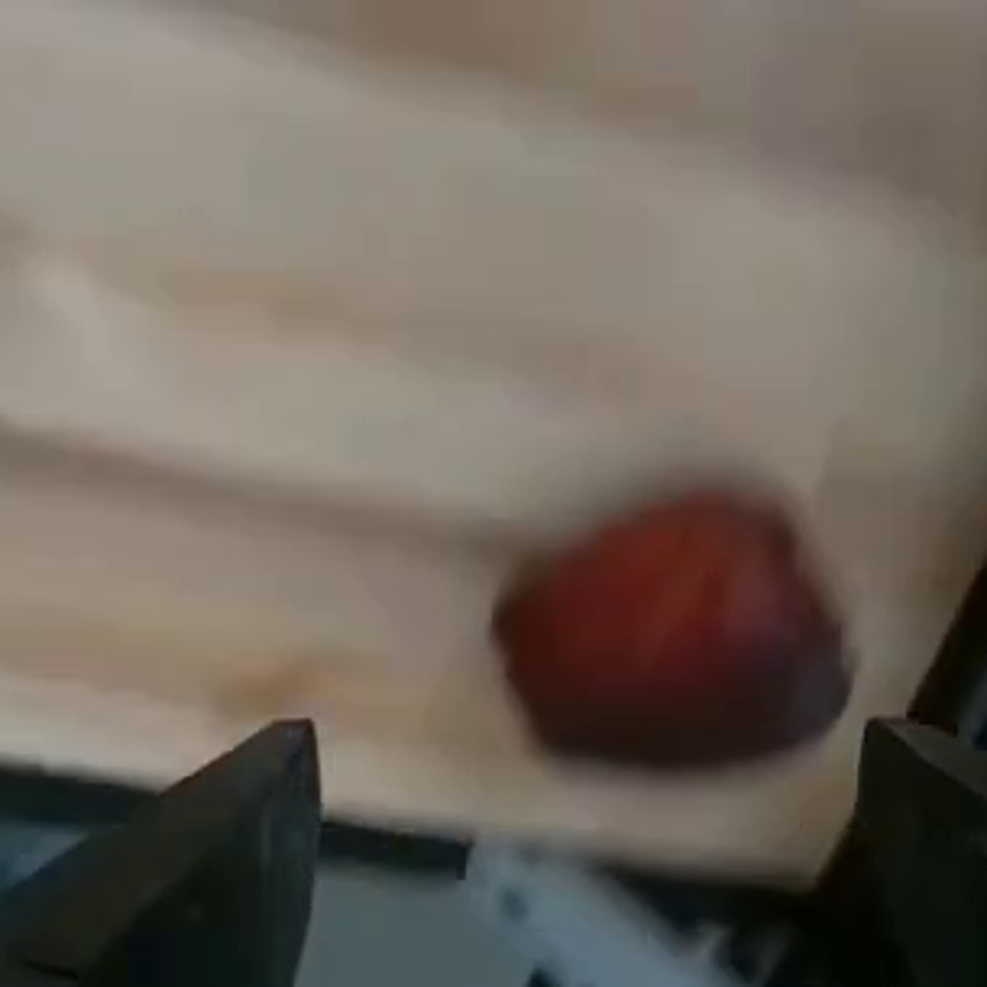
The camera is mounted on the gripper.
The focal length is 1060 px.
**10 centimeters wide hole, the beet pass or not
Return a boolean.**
true

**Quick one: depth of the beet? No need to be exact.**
23 centimeters

